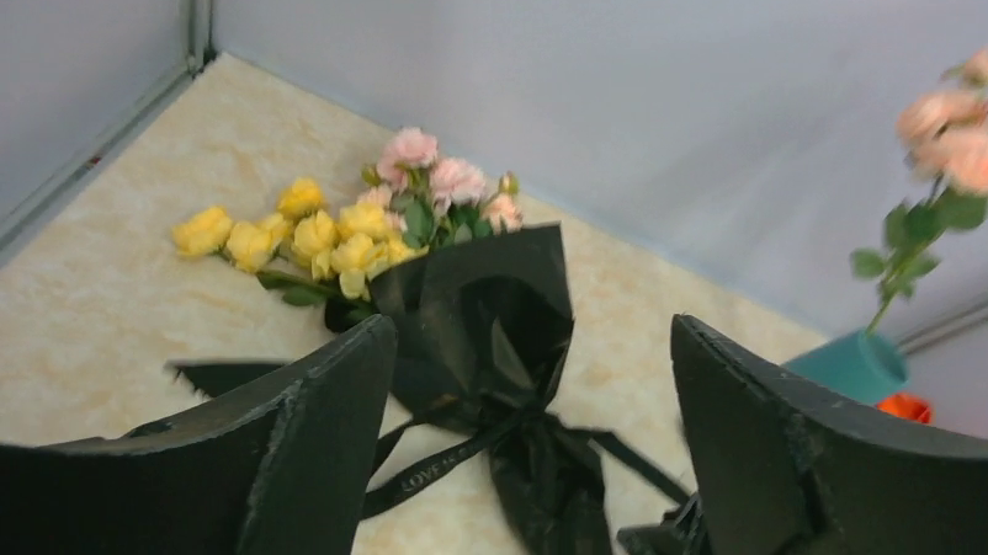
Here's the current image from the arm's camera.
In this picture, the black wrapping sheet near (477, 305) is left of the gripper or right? To grasp the black wrapping sheet near (477, 305), the jaws have to slide left.
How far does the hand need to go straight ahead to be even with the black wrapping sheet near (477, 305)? To be level with the black wrapping sheet near (477, 305), the gripper must still advance 21.6 cm.
